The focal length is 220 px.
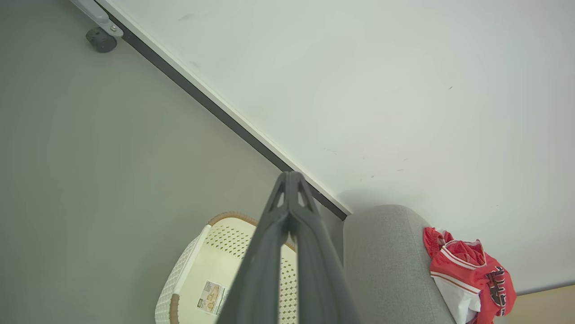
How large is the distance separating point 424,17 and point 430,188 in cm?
56.4

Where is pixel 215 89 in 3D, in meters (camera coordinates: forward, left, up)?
(0.679, 0.236, 0.261)

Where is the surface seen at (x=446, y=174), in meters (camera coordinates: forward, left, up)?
(0.752, -0.546, -0.010)

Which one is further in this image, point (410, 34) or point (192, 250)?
point (410, 34)

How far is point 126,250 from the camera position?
16.05 inches

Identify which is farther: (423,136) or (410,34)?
(423,136)

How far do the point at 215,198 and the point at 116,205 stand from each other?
0.746ft

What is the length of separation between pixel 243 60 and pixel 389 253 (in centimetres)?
68.4

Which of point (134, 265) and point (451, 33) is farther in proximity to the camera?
point (451, 33)

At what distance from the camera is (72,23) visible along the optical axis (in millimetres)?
522

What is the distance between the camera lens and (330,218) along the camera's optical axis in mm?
894

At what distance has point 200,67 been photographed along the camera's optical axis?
2.098 ft

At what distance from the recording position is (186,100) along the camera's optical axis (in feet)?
2.243

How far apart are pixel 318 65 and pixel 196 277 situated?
615mm

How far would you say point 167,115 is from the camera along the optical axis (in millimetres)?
613

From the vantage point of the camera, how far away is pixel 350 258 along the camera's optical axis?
0.685 m

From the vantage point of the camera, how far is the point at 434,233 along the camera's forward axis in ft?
2.042
